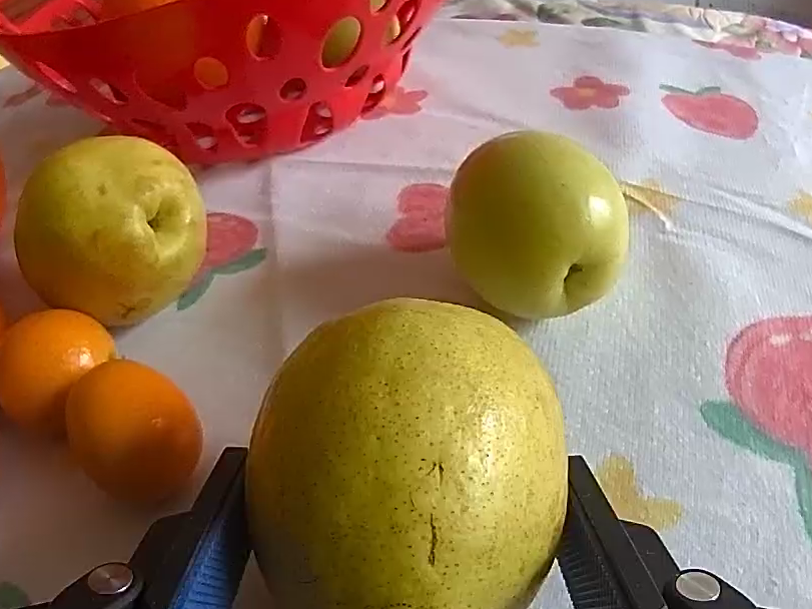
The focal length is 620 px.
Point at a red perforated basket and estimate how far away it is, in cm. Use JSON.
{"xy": [237, 72], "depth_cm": 18.7}
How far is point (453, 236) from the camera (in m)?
0.171
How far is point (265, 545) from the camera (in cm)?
9.3
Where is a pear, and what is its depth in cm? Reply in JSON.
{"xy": [404, 466], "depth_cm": 8.4}
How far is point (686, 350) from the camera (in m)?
0.160
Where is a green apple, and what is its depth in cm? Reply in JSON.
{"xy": [538, 221], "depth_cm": 14.5}
